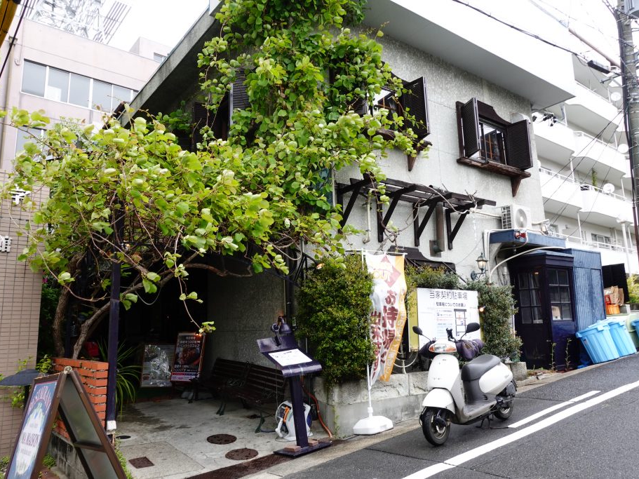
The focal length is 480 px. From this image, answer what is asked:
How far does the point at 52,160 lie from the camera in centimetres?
582

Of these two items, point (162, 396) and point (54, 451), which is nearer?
point (54, 451)

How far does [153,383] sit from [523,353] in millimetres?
8463

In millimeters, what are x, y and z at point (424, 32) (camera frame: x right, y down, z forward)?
(2198, -4331, 10207)

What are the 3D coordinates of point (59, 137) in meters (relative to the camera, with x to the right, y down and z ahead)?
(-2.93, -1.15, 5.38)

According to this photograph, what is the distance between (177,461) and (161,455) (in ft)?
1.13

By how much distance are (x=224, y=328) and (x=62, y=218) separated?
5.19 meters

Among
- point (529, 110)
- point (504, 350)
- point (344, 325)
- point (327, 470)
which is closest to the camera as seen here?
point (327, 470)

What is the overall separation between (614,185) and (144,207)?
33361mm

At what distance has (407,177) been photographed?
9.79 meters

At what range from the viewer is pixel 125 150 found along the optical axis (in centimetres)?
510

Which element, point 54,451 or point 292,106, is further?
point 292,106

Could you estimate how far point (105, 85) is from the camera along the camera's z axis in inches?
1033

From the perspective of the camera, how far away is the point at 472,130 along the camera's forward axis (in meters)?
10.8

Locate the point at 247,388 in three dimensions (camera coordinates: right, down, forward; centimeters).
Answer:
(-129, 266, 860)

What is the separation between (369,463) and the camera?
5.64 meters

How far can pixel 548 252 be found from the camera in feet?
37.1

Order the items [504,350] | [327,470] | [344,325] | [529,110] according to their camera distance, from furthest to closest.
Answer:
[529,110]
[504,350]
[344,325]
[327,470]

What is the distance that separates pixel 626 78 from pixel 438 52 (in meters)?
5.66

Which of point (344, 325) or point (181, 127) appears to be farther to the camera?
point (181, 127)

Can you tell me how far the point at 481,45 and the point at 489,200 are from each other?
3457 mm

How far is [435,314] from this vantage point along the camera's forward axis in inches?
339

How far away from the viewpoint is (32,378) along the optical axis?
5797mm
